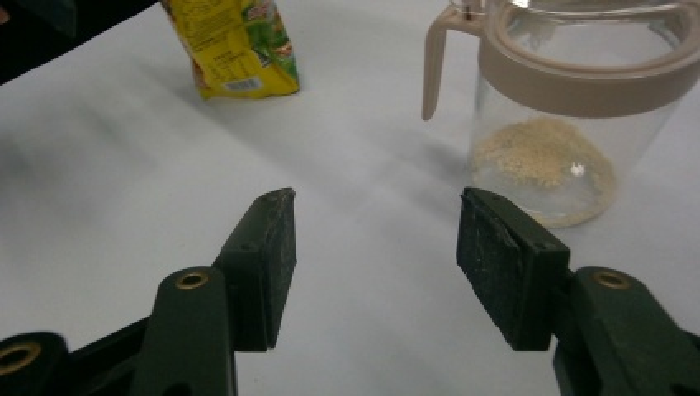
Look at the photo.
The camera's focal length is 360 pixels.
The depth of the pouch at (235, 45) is 26.4 cm.
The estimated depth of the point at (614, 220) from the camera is 18.0 cm.
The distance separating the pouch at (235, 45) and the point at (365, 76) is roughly 10.5 cm.
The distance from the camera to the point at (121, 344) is 6.3 cm.
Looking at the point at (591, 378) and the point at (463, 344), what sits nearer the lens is the point at (591, 378).
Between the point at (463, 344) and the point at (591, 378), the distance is 10.4 cm.
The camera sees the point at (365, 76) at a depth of 29.9 cm.
